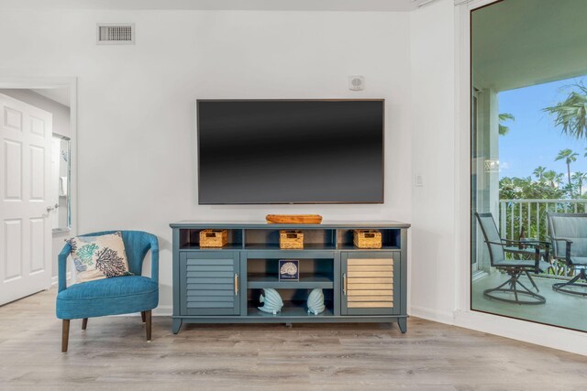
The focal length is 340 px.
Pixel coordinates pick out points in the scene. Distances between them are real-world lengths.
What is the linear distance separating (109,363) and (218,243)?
1.03m

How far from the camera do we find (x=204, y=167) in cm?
289

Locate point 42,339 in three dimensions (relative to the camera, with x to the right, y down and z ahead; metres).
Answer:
(-1.82, 1.05, 2.49)

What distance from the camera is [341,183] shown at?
9.49ft

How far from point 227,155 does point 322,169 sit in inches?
32.0

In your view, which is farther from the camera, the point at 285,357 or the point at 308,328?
the point at 308,328

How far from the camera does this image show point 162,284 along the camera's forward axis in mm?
3027

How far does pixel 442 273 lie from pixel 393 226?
71 cm

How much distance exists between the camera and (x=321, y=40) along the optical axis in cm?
303

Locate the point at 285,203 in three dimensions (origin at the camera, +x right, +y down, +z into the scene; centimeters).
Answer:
(-7, 7, 294)

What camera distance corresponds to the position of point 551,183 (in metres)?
2.42

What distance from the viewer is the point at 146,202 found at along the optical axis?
3.00 meters

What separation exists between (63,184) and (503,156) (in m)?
4.99

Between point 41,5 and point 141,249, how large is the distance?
7.39 ft

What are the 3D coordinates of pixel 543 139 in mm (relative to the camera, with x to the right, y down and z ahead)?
(1795, -402, 2459)

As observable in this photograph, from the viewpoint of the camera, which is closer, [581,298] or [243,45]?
[581,298]

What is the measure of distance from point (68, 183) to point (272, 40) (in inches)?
135

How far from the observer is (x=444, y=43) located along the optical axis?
112 inches

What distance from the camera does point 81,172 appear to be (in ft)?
9.78

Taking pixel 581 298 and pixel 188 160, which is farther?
pixel 188 160

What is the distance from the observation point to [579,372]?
2.04m
